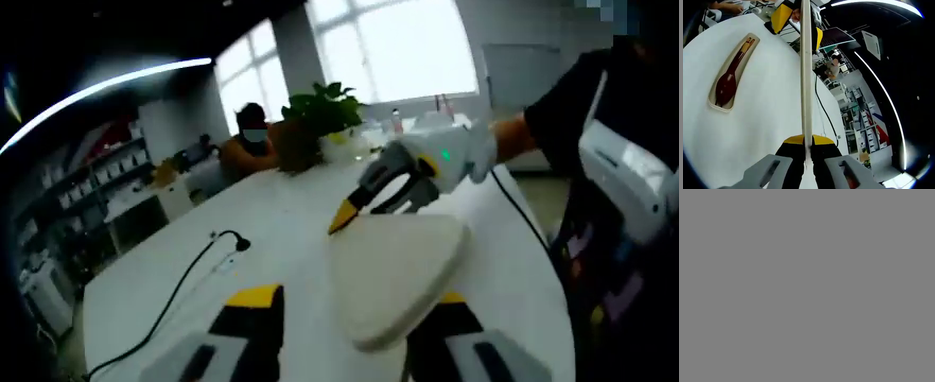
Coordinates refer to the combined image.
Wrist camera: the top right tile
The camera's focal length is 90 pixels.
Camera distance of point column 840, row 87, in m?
3.060 m
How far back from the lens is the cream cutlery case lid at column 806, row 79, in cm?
7.0 cm
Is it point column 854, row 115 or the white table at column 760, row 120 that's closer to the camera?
the white table at column 760, row 120
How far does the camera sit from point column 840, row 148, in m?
0.519 m
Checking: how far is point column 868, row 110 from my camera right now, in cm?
380.0 cm
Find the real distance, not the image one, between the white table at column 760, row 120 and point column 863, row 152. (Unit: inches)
113.2 in
